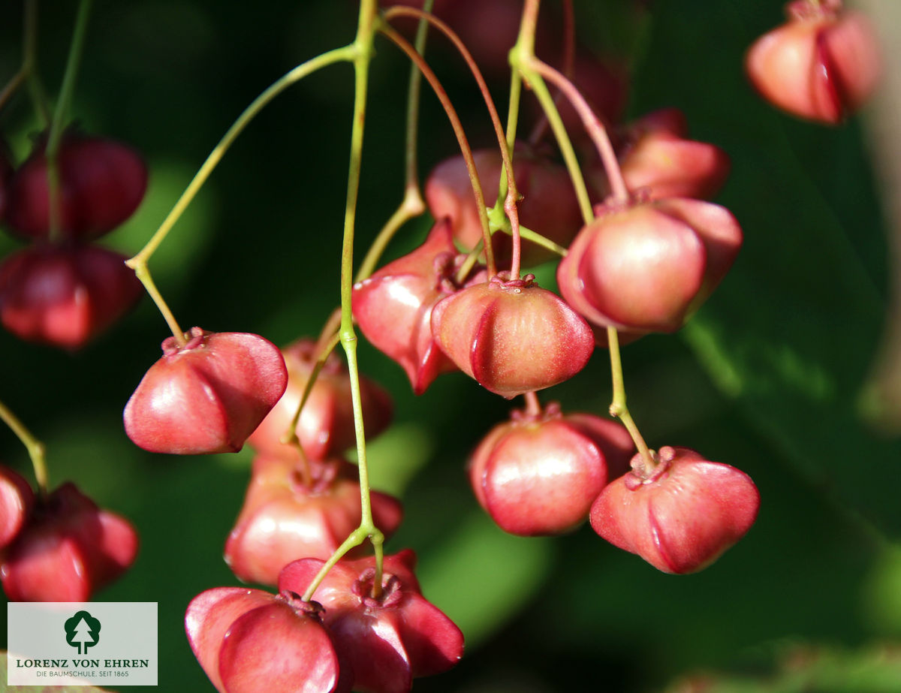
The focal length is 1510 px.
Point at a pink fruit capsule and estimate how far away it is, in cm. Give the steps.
Pixel: (649, 262)
Edge pixels: (562, 295), (740, 230)
Apparent span = sqrt((740 - 562)^2 + (295 - 230)^2) = 189 px
True span: about 1.2 cm
Depth = focal length * true span / apparent span = 1510 * 1.2 / 189 = 9.6 cm
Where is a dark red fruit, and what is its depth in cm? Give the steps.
Pixel: (381, 622)
Edge pixels: (296, 561), (444, 670)
Apparent span = sqrt((444 - 296)^2 + (670 - 561)^2) = 184 px
True span: about 1.2 cm
Depth = focal length * true span / apparent span = 1510 * 1.2 / 184 = 9.8 cm
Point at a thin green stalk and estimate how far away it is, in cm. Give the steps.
Pixel: (215, 161)
Edge pixels: (141, 282), (352, 44)
Apparent span = sqrt((352 - 141)^2 + (282 - 44)^2) = 318 px
True span: about 2.2 cm
Depth = focal length * true span / apparent span = 1510 * 2.2 / 318 = 10.4 cm
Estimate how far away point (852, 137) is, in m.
0.139
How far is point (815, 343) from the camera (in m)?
0.143
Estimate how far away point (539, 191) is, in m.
0.108
